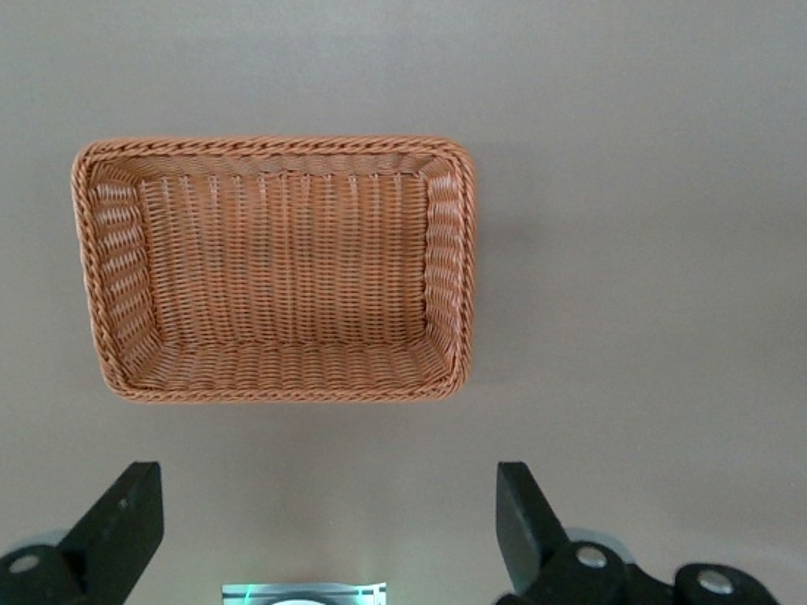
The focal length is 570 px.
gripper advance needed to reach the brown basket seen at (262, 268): 40 centimeters
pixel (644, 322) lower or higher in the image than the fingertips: higher
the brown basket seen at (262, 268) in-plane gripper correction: 9 centimeters to the left / 2 centimeters up
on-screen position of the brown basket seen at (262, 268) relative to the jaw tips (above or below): above
